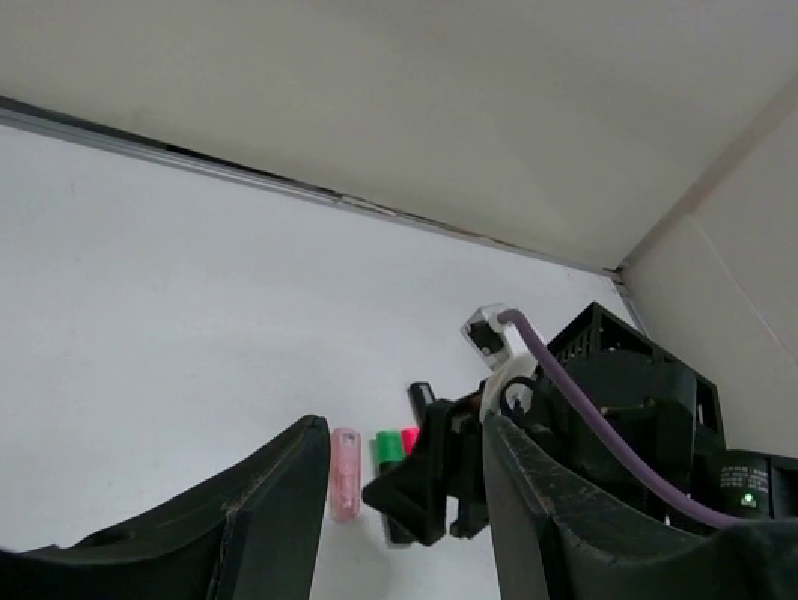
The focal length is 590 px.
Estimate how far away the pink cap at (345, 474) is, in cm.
54.7
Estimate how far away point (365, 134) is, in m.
0.710
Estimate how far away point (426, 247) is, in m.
0.792
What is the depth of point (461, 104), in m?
0.713
